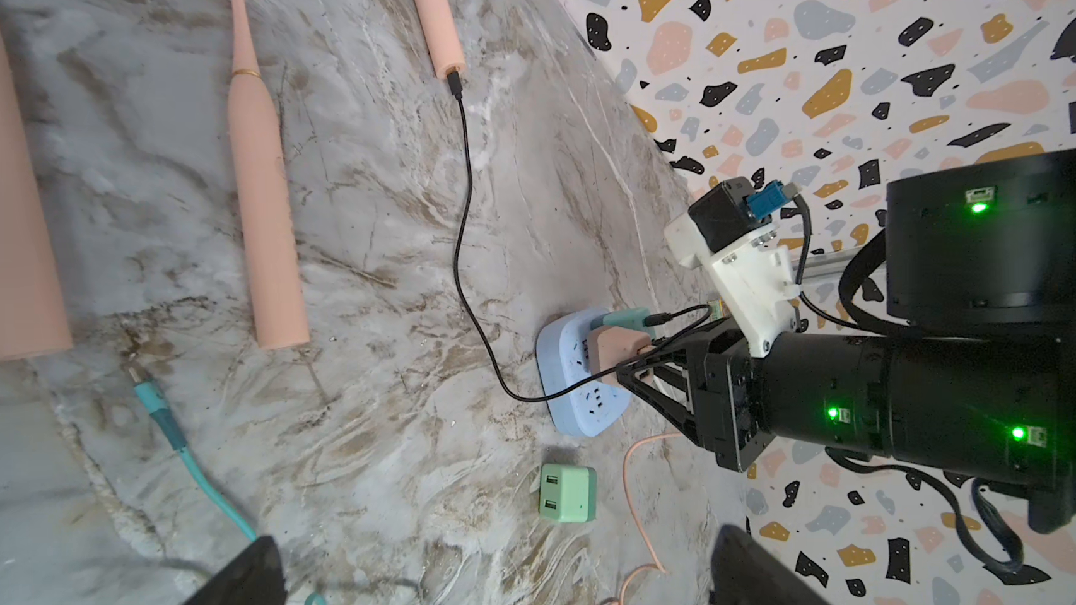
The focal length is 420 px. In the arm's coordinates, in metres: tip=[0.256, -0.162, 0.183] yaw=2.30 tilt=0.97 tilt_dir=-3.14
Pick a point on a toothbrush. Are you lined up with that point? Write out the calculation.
Toothbrush: pixel (281, 323)
Spot straight below the gripper: (257, 471)
Offset right in the image ≈ 0.000 m
Offset up in the image ≈ 0.069 m
Image right, in the arm's axes = (cos(yaw), sin(yaw)) = (cos(2.30), sin(2.30)) = (-0.666, 0.746)
Image up, in the arm's axes = (-sin(yaw), cos(yaw)) = (-0.746, -0.666)
Move = offset right · image right + offset up · image up = 0.000 · (-0.666, 0.746) + 0.069 · (-0.746, -0.666) = (-0.051, -0.046) m
New position = tip + move = (0.256, -0.162) + (-0.051, -0.046) = (0.205, -0.208) m
Length of the move = √((-0.051)² + (-0.046)²) = 0.069 m
Lined up (within 0.02 m)? 0.069 ≥ 0.02, so no
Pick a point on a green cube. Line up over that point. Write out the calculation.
Green cube: pixel (567, 483)
Spot straight below the gripper: (257, 471)
Offset right in the image ≈ 0.221 m
Offset up in the image ≈ -0.029 m
Image right, in the arm's axes = (cos(yaw), sin(yaw)) = (cos(2.30), sin(2.30)) = (-0.666, 0.746)
Image up, in the arm's axes = (-sin(yaw), cos(yaw)) = (-0.746, -0.666)
Move = offset right · image right + offset up · image up = 0.221 · (-0.666, 0.746) + (-0.029) · (-0.746, -0.666) = (-0.126, 0.184) m
New position = tip + move = (0.256, -0.162) + (-0.126, 0.184) = (0.130, 0.022) m
Length of the move = √((-0.126)² + 0.184²) = 0.223 m
Lined up already (within 0.02 m)? 0.223 ≥ 0.02, so no
